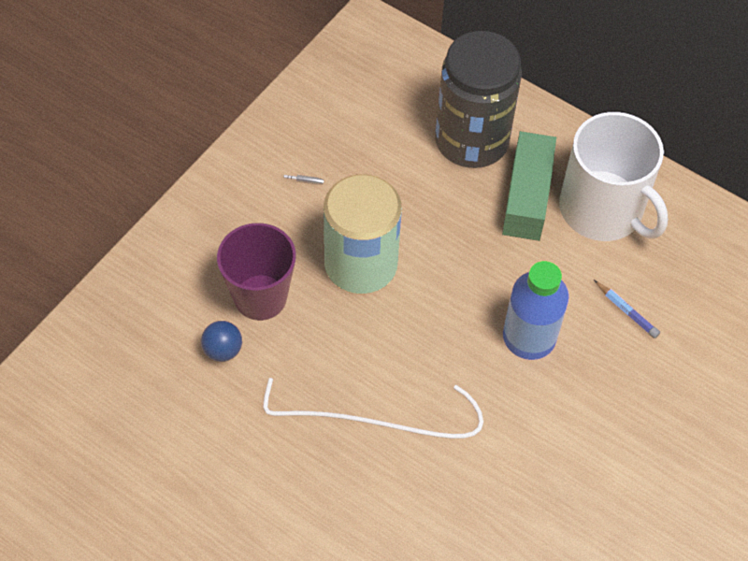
Range to the cup near (257,266)? Round it.

about 135cm

Range to the plug near (306,179)? Round it.

about 142cm

Range to the bottle near (536,311)? Round it.

about 125cm

Range to the point at (317,433)? Round it.

about 128cm

Range to the can near (362,233)? Round it.

about 126cm

